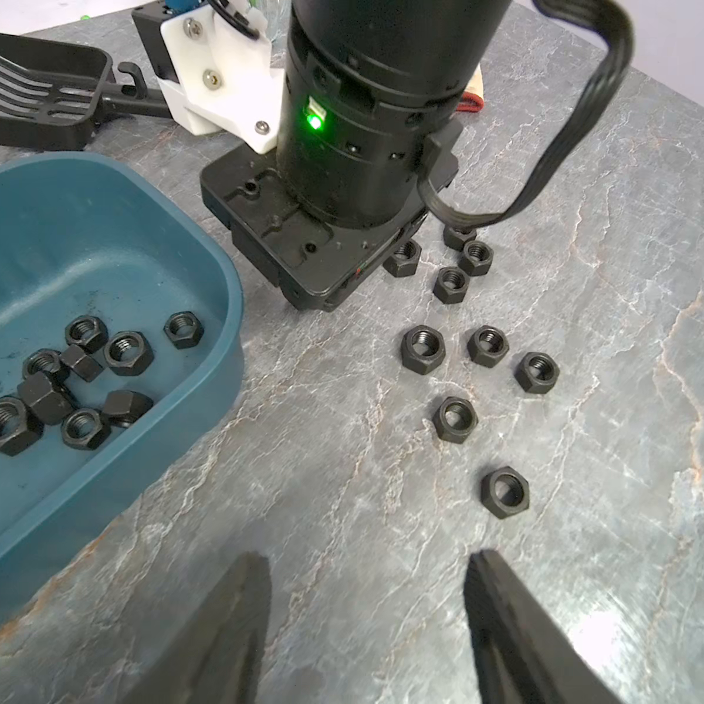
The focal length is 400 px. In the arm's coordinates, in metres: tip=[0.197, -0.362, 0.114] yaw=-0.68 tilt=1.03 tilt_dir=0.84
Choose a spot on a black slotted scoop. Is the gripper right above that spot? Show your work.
Black slotted scoop: pixel (23, 91)
Spot straight below the gripper: (343, 589)
Gap right in the image: about -0.270 m
Gap up in the image: about 0.332 m
Image right, in the arm's axes = (cos(yaw), sin(yaw)) = (cos(-0.68), sin(-0.68)) = (0.778, -0.629)
Image up, in the arm's axes = (-sin(yaw), cos(yaw)) = (0.629, 0.778)
Move = gap right * image right + gap up * image up = -0.270 * (0.778, -0.629) + 0.332 * (0.629, 0.778) = (-0.001, 0.428) m
Goal = tip + move = (0.197, -0.362) + (-0.001, 0.428) = (0.196, 0.066) m
Distance to move = sqrt((-0.001)^2 + 0.428^2) = 0.428 m
Lined up (within 0.02 m)? 0.428 >= 0.02, so no
